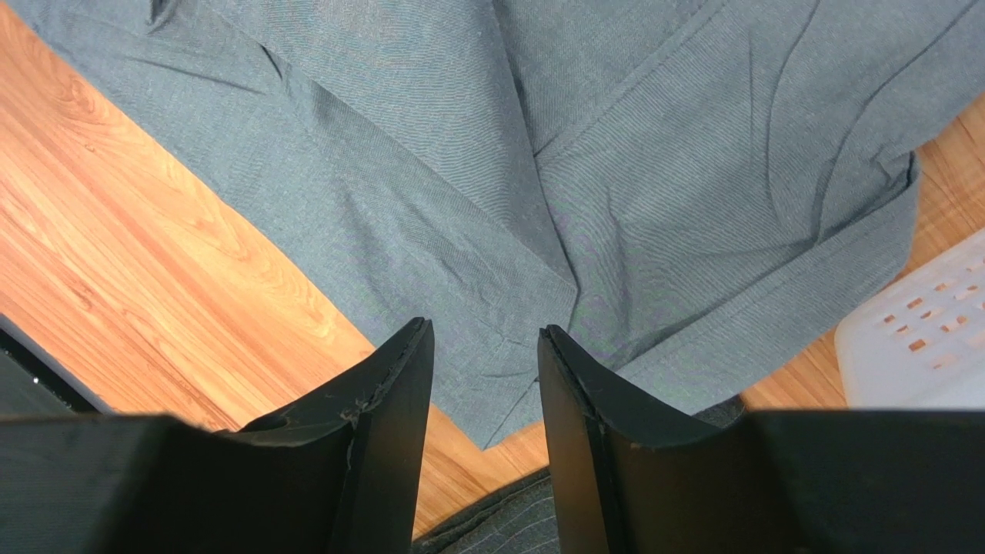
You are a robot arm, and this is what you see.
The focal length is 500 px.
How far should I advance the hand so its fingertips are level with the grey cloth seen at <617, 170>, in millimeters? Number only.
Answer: 86
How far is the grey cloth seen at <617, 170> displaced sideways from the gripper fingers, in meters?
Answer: right by 0.056
